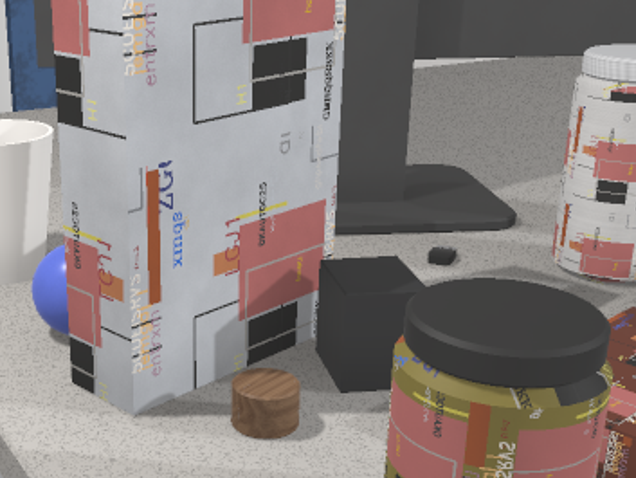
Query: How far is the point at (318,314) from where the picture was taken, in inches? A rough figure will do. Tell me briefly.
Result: Looks like 24 in.
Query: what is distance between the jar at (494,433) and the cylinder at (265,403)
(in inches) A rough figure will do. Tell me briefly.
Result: About 6 in apart.
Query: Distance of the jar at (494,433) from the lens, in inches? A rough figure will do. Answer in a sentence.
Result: That's 15 in.
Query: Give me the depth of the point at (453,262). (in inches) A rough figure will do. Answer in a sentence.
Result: Its depth is about 30 in.
